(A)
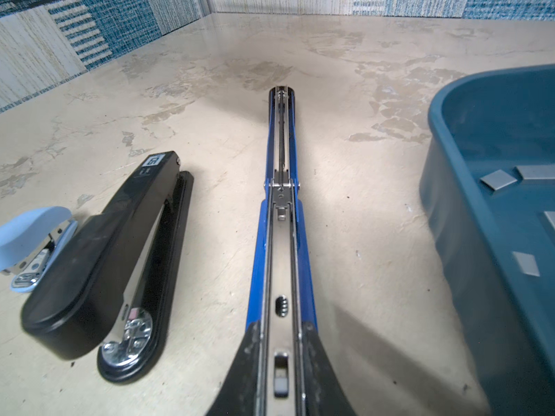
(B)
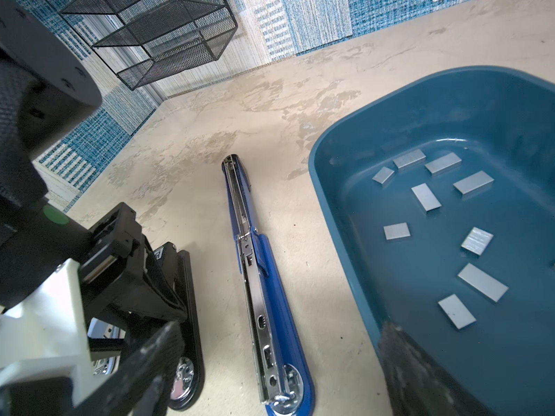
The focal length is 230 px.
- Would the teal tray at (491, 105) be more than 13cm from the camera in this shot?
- Yes
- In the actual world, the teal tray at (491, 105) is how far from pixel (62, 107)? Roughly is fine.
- Roughly 29cm
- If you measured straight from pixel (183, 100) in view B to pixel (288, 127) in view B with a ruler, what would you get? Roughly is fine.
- Roughly 45cm
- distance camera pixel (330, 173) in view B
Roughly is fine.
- Roughly 22cm
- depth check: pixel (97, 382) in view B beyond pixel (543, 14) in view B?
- No
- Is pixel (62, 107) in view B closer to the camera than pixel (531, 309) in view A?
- No
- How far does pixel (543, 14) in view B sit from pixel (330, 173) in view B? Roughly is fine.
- Roughly 34cm
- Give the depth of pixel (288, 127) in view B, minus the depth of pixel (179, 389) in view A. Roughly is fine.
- 24cm
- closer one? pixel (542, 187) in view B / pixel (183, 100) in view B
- Pixel (542, 187) in view B
